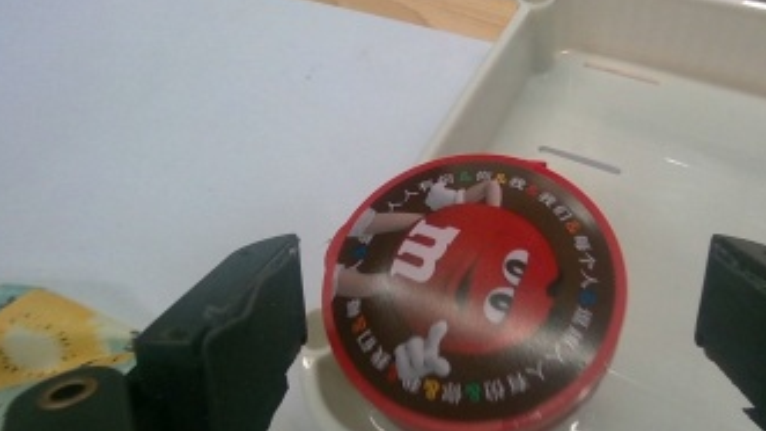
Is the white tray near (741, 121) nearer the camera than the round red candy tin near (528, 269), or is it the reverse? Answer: round red candy tin
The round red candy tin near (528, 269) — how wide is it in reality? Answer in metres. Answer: 0.071
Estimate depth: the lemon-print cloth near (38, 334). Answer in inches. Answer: 6.7
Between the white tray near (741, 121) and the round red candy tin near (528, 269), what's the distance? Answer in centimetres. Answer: 14.8
